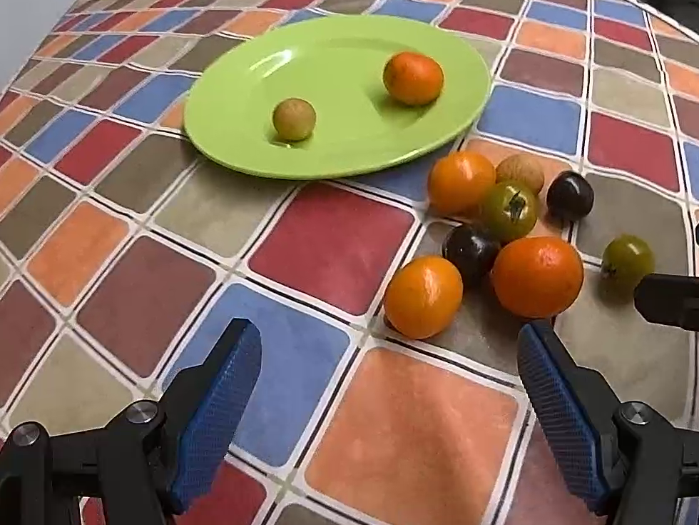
what depth is the orange at 538,273 at
~166mm.
From this photo, how wide is the round brown fruit at 292,118?
~27mm.
